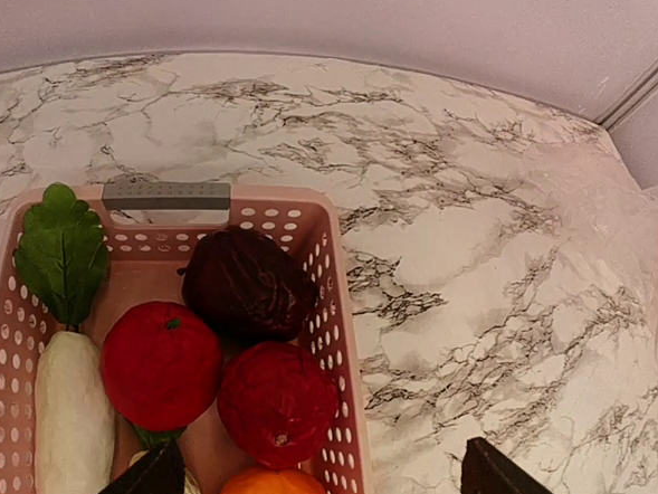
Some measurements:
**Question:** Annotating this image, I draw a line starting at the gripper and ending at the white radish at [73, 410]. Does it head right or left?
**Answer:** left

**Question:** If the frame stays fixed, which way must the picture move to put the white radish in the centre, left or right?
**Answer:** right

